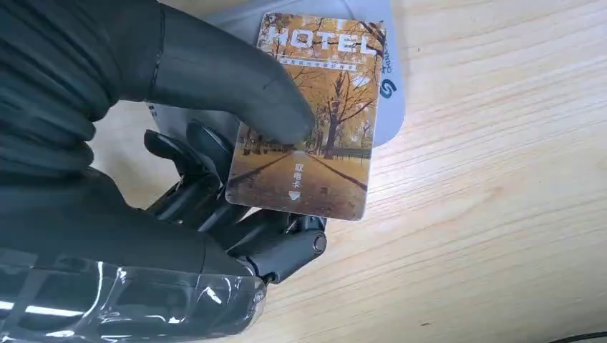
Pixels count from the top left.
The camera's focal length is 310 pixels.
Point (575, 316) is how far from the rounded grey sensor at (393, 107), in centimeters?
29.6 centimeters
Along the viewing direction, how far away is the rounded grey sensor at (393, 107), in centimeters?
16.2 centimeters
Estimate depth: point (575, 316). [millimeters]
288 millimeters
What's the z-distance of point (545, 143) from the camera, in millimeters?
205 millimeters
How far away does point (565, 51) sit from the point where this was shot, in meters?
0.181 meters
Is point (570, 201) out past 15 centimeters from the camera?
Yes
